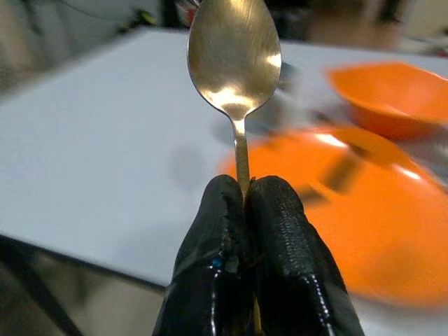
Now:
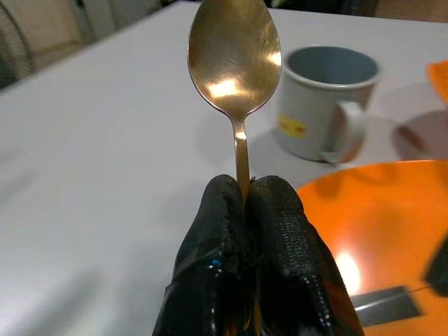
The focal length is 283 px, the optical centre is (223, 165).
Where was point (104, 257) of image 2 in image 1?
[126, 191]
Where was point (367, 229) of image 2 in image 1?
[296, 163]
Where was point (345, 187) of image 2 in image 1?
[282, 142]
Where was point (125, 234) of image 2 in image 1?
[138, 178]
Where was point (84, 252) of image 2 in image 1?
[110, 190]
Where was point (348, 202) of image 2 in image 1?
[284, 150]
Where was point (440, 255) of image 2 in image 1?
[336, 172]
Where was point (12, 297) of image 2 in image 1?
[65, 216]
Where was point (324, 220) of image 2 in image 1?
[270, 159]
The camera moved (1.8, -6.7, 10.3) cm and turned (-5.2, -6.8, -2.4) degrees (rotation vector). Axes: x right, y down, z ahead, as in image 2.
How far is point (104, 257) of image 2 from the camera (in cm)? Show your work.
Match in image 1: (126, 191)
Lens distortion: small
With the camera's turn undone = (126, 191) rotated by (5.2, 6.8, 2.4) degrees = (162, 162)
Parallax in y = 162 - 257 = -95 px
Pixels from centre = 162 - 165 = -3 px
Depth = (focal length · move down - pixels from centre · move ahead) / parallax = (283 · (-6.7) - (-3) · 10.3) / (-95) = (-1896.1 - (-30.9)) / (-95) = -1865.2 / (-95) = 19.6 cm
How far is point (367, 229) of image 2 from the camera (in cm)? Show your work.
Match in image 1: (296, 163)
Lens distortion: small
With the camera's turn undone = (296, 163) rotated by (5.2, 6.8, 2.4) degrees = (334, 141)
Parallax in y = 141 - 229 = -88 px
Pixels from centre = 141 - 165 = -24 px
Depth = (focal length · move down - pixels from centre · move ahead) / parallax = (283 · (-6.7) - (-24) · 10.3) / (-88) = (-1896.1 - (-247.2)) / (-88) = -1648.9 / (-88) = 18.7 cm
